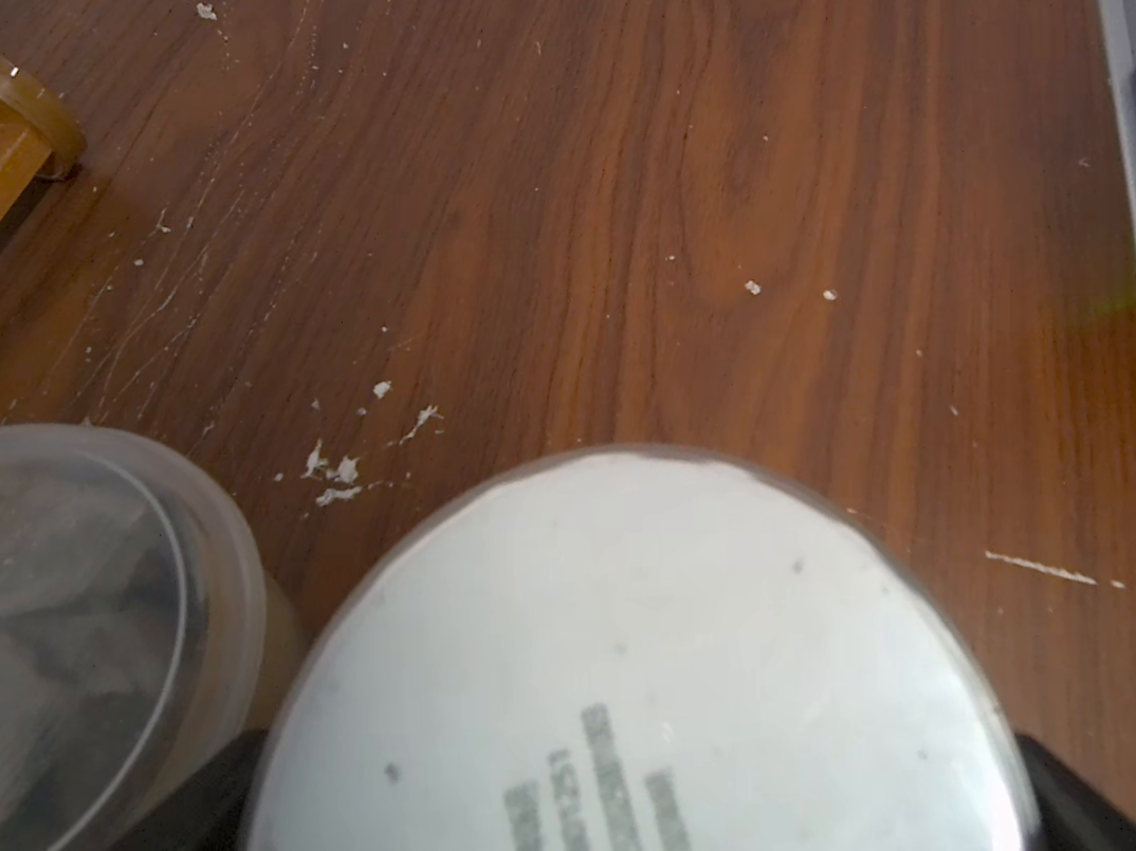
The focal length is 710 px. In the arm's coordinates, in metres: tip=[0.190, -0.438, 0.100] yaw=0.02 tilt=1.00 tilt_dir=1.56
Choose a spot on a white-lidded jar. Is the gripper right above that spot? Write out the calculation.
White-lidded jar: pixel (633, 696)
Where the gripper would land: (625, 728)
Error right in the image ~ 0.000 m
Error up in the image ~ 0.002 m
Image right, in the arm's axes = (cos(yaw), sin(yaw)) = (cos(0.02), sin(0.02)) = (1.000, 0.020)
Image up, in the arm's axes = (-sin(yaw), cos(yaw)) = (-0.020, 1.000)
Move = error right * image right + error up * image up = 0.000 * (1.000, 0.020) + 0.002 * (-0.020, 1.000) = (0.000, 0.002) m
Target = tip + move = (0.190, -0.438) + (0.000, 0.002) = (0.190, -0.436) m
Distance to move = sqrt(0.000**2 + 0.002**2) = 0.002 m
Lined up (within 0.02 m)? 0.002 < 0.02, so yes
